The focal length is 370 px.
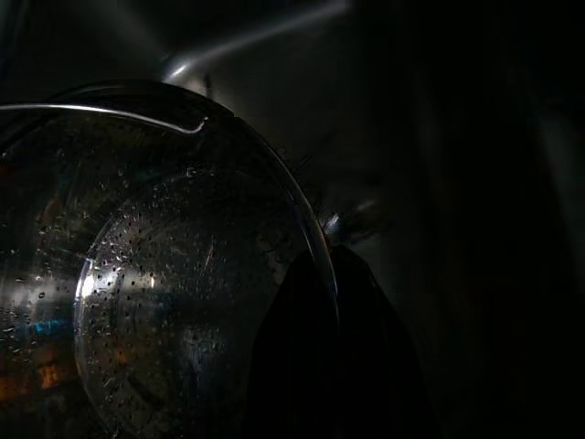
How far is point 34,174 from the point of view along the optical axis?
139mm

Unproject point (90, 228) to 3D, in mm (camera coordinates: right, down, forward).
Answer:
(-91, 7, 160)

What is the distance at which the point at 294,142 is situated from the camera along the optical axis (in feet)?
1.35

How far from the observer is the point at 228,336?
0.14 m

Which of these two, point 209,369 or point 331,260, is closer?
point 331,260

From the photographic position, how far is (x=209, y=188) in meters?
0.15

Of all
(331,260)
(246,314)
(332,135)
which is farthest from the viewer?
(332,135)

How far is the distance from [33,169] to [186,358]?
9.2cm

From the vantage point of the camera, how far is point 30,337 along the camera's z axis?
15.4 cm

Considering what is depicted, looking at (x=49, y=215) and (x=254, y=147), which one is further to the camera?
(x=49, y=215)

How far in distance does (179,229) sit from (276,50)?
1.166 ft

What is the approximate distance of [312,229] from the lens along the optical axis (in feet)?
0.28

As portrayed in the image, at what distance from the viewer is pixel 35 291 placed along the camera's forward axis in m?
0.16

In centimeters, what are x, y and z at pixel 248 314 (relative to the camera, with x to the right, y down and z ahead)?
(-1.9, 3.7, 13.6)

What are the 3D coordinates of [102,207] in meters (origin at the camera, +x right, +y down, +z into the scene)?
(-0.083, -0.002, 0.157)

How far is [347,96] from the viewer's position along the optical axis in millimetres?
399

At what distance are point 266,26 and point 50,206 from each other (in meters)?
0.37

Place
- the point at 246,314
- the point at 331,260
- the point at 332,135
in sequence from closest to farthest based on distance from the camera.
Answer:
the point at 331,260
the point at 246,314
the point at 332,135

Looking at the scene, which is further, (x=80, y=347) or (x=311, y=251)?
(x=80, y=347)

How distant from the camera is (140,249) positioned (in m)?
0.16

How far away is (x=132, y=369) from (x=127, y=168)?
8.3 cm

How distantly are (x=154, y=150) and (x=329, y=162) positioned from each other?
0.866 ft

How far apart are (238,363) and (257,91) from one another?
372mm
